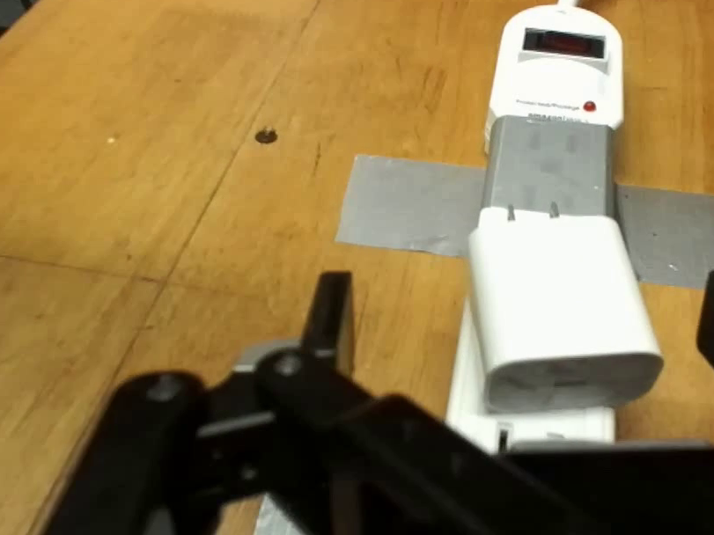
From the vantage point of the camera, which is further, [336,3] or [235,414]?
[336,3]

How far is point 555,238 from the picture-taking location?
17.7 cm

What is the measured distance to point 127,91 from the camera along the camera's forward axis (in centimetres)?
30.5

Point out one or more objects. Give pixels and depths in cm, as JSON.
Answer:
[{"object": "white power strip", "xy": [555, 69], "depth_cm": 24.5}, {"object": "white charger block", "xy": [564, 297], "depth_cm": 16.3}]

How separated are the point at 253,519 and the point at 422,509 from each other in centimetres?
11.7

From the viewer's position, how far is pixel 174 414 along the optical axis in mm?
100

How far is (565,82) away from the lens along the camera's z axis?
242 mm

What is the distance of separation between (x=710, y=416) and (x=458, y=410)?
83mm

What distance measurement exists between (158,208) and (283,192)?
4.7 centimetres

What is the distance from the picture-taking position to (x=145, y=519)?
0.081m

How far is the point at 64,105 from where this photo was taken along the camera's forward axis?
0.991 ft

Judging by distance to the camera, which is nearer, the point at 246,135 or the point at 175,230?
the point at 175,230

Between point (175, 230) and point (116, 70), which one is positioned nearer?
point (175, 230)

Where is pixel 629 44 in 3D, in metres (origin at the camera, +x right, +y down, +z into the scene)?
(0.133, -0.109, 0.303)

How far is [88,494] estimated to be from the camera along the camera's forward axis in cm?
8.6

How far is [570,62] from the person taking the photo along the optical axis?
24.5 cm

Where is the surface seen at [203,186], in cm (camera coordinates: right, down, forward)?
(-6.0, -3.2, 26.4)
